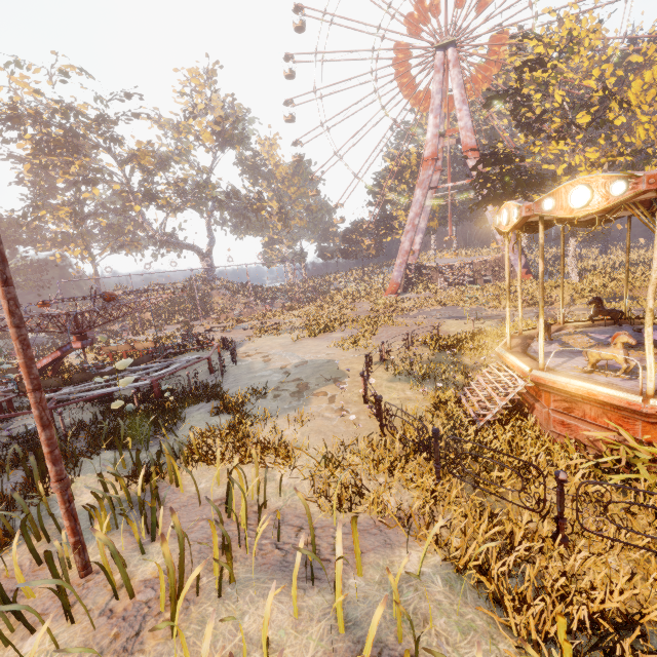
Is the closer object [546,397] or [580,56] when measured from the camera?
[546,397]

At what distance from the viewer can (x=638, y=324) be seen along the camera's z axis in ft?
34.1

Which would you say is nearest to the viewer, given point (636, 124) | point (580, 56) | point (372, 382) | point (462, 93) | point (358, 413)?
point (358, 413)

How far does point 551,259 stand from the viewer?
5500 centimetres

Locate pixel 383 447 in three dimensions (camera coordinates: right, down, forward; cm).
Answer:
(127, 274, 758)

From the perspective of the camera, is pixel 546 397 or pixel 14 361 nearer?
pixel 546 397

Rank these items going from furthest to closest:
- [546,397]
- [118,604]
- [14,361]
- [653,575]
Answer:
[14,361]
[546,397]
[653,575]
[118,604]

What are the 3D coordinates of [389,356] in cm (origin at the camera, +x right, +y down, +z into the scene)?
(273, 126, 1466)

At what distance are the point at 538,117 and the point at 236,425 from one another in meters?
32.8

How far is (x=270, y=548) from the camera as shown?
4887mm

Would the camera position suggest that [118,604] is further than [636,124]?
No

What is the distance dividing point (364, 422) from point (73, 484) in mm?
7119

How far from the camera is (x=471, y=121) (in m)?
37.7

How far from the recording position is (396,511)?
564 centimetres

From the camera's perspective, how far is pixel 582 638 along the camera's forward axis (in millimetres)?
3699

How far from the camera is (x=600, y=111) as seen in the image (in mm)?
25234

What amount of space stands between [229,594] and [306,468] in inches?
127

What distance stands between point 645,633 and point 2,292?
825cm

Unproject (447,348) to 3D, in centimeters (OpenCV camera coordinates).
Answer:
(519, 88, 1437)

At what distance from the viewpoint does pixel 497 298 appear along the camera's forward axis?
27734 millimetres

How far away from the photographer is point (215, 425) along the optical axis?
31.9ft

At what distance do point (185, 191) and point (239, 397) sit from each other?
44829 millimetres

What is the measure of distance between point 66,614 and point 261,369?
38.0ft
